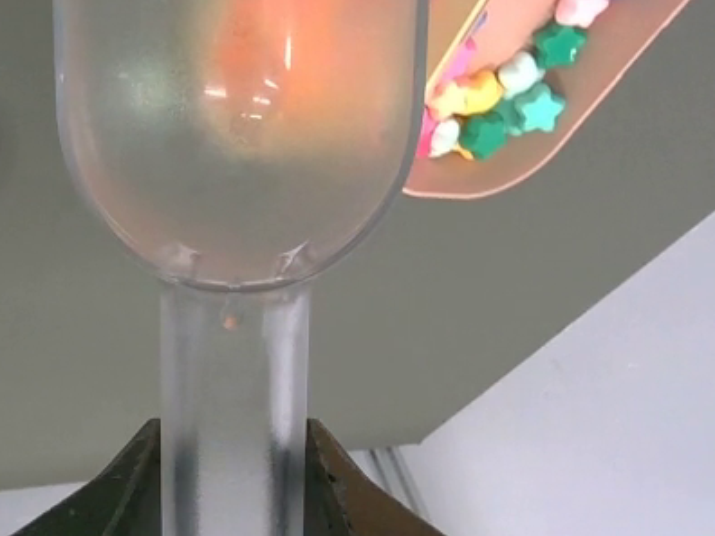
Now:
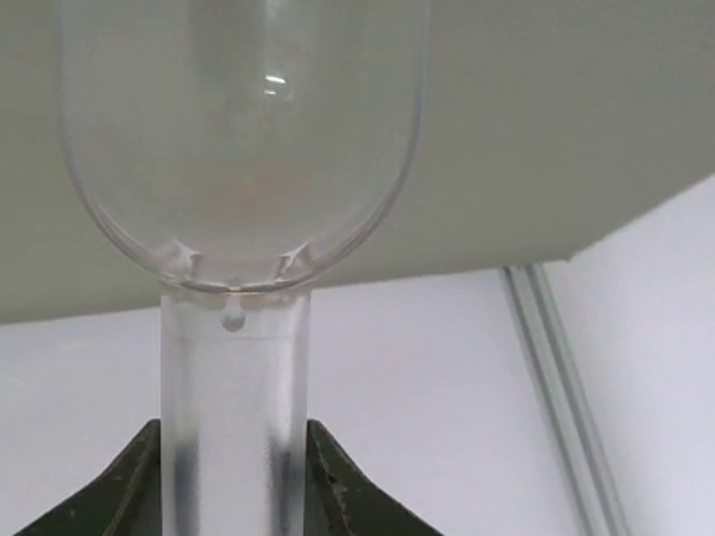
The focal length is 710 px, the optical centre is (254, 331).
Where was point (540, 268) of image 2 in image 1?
[398, 450]
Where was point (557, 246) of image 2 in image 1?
[412, 426]
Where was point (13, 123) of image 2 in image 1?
[81, 305]
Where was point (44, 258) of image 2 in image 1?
[43, 420]
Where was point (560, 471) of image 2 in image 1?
out of view
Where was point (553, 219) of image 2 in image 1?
[409, 403]
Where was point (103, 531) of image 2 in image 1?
on the gripper
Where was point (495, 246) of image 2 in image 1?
[368, 426]
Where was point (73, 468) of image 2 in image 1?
out of view
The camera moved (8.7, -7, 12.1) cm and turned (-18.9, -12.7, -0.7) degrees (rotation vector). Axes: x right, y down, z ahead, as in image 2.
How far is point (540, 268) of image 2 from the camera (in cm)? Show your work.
Match in image 1: (398, 450)
Lens distortion: small
With the camera's turn undone = (398, 450) rotated by (18.9, 12.7, 0.7) degrees = (574, 216)
Shift in y = 216 − 268 = -52 px
Pixels from centre = 216 − 331 = -115 px
Depth = (focal length × move down − pixels from centre × move ahead) / shift = (710 × (-7) − (-115) × 12.1) / (-52) = (-4970 − (-1391.5)) / (-52) = -3578.5 / (-52) = 68.8 cm
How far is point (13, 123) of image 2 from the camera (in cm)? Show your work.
Match in image 1: (81, 305)
Lens distortion: small
With the camera's turn undone = (81, 305) rotated by (18.9, 12.7, 0.7) degrees = (239, 61)
Shift in x = 239 − 13 = 226 px
Pixels from centre = 239 − 254 = -15 px
Depth = (focal length × move right − pixels from centre × move ahead) / shift = (710 × 8.7 − (-15) × 12.1) / 226 = (6177 − (-181.5)) / 226 = 6358.5 / 226 = 28.1 cm
